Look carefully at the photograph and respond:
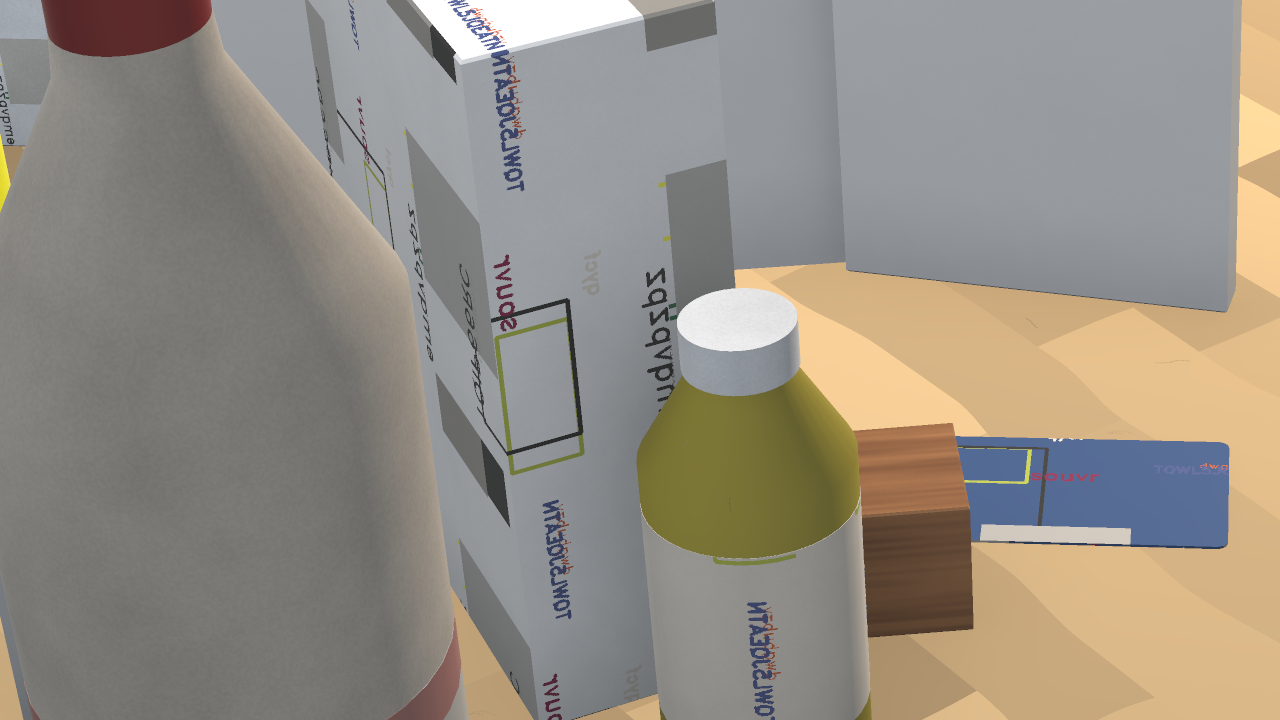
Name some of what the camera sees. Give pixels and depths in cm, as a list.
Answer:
- card (1097, 491): 95.5 cm

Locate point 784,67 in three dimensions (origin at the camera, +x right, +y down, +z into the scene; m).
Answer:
(0.046, -0.094, 1.043)

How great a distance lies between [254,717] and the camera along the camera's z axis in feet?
2.04

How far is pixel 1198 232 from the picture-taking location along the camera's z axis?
3.341ft

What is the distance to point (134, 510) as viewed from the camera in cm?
59.5

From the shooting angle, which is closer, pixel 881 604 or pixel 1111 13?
pixel 881 604

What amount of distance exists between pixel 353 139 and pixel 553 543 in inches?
5.30

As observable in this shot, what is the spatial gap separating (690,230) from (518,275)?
4.6 cm

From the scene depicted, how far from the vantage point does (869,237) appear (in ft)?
3.48

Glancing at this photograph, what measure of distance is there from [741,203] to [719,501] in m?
0.28

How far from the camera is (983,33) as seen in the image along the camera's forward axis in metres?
1.01

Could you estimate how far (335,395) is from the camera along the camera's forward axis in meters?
0.60

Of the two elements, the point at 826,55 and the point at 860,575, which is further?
the point at 826,55

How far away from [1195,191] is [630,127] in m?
0.27

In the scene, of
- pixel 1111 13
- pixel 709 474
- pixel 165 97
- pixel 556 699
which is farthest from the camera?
pixel 1111 13

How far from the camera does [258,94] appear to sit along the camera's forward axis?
0.60m

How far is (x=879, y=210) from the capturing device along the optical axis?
1.05 meters

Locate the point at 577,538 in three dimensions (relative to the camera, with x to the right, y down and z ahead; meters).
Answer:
(-0.016, 0.047, 0.855)
